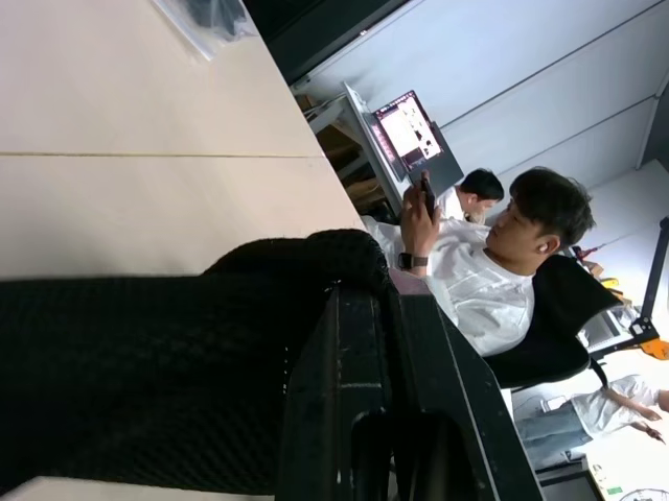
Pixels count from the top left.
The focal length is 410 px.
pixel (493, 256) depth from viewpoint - 1.054 m.
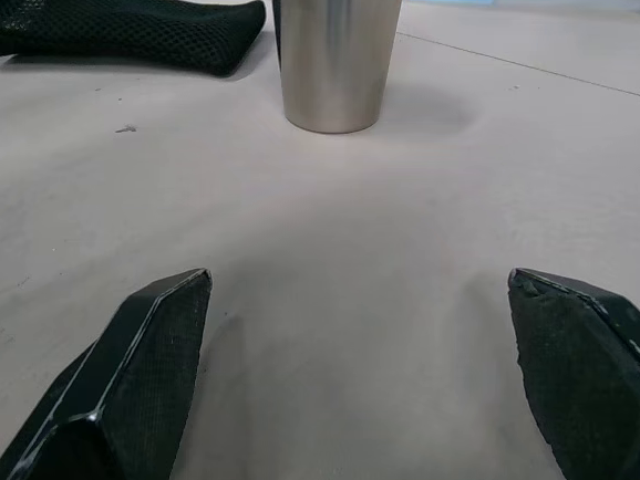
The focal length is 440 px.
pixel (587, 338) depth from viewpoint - 0.071 m.
